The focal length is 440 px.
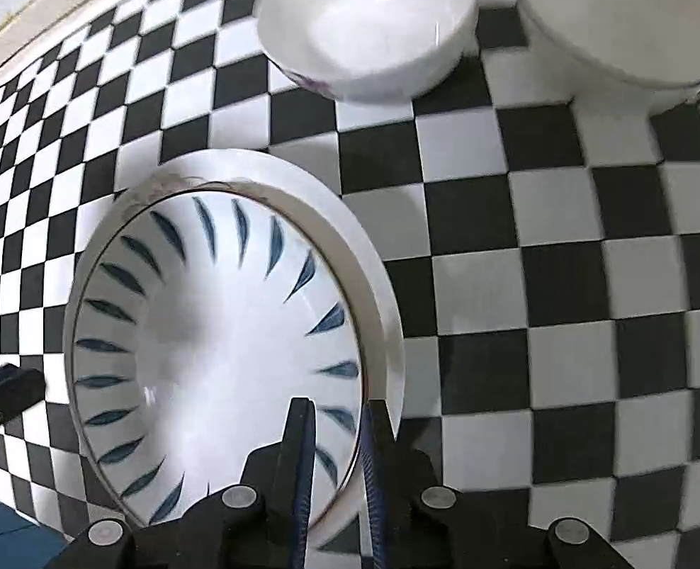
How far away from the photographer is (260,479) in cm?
8.4

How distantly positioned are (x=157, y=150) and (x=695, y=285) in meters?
0.33

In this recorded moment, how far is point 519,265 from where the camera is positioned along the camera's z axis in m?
0.19

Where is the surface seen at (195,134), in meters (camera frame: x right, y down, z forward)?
(-0.099, -0.098, 0.259)

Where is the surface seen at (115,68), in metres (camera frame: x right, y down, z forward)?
(-0.197, -0.187, 0.300)

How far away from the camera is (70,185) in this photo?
11.59 inches

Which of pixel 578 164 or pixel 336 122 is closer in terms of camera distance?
pixel 578 164

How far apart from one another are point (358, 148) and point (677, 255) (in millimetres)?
175

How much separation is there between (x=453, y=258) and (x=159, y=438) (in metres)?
0.18

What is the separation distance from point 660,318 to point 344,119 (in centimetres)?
19.4

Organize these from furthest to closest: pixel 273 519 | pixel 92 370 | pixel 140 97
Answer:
pixel 140 97
pixel 92 370
pixel 273 519

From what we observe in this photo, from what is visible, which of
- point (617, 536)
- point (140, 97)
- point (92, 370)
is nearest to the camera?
point (617, 536)

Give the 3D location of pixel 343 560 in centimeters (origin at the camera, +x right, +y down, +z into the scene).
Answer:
(-0.2, 14.5, 19.8)

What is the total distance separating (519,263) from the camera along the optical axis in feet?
0.64

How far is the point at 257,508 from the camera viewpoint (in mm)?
71

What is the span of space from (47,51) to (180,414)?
442mm

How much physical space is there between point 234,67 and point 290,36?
6.4 centimetres

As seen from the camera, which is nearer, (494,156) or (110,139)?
(494,156)

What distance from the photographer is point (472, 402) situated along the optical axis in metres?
0.19

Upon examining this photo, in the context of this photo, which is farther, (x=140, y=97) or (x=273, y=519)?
(x=140, y=97)

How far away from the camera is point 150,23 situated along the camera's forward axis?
0.30 m

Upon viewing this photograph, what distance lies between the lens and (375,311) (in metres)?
0.16

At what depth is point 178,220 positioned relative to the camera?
20.4 cm
